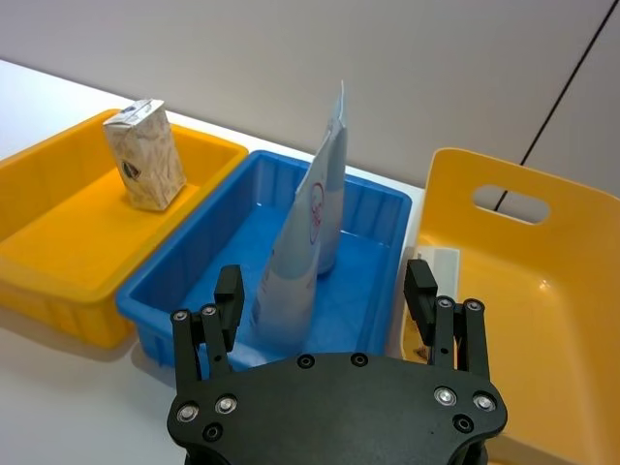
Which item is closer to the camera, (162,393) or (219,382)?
(219,382)

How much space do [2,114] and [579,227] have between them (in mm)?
732

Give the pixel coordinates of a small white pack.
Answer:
(434, 266)

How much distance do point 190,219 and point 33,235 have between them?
0.562 feet

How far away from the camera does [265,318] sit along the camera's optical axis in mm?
257

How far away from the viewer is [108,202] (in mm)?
407

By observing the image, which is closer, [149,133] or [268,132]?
[149,133]

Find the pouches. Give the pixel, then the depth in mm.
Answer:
(315, 242), 228 mm

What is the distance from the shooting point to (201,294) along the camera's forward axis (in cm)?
33.8

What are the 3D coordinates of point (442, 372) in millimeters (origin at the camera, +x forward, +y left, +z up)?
(113, -39, -42)

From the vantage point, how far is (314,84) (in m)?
0.527

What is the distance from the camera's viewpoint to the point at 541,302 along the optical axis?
1.340 ft

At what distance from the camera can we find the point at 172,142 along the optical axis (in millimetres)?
407

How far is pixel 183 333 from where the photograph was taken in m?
0.146

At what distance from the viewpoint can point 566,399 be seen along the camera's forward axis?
0.326 meters

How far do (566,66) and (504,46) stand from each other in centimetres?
7.2

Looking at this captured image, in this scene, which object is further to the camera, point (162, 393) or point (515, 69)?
point (515, 69)

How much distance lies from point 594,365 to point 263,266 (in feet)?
1.034

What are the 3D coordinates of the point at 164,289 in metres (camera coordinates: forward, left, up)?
(0.288, 0.112, -0.044)
